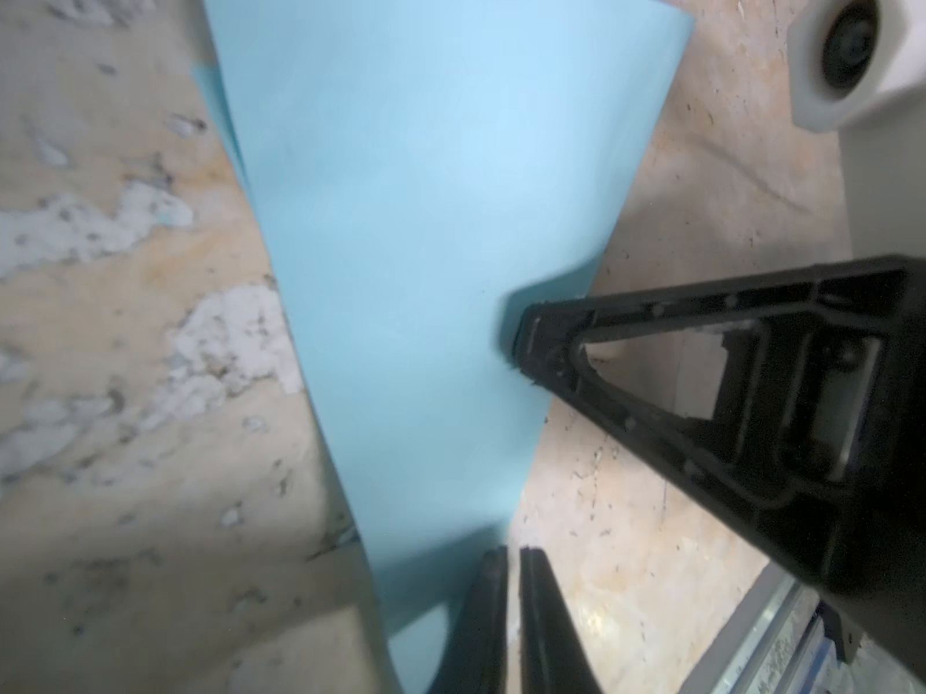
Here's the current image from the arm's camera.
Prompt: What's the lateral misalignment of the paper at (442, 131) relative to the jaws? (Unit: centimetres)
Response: That's 1.7 centimeters to the left.

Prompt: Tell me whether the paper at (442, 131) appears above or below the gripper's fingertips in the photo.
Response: The paper at (442, 131) appears above the gripper's fingertips in the photo.

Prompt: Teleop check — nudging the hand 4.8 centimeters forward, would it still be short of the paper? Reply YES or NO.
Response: NO.

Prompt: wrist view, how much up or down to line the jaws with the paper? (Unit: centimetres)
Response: Go 9.0 centimeters up.

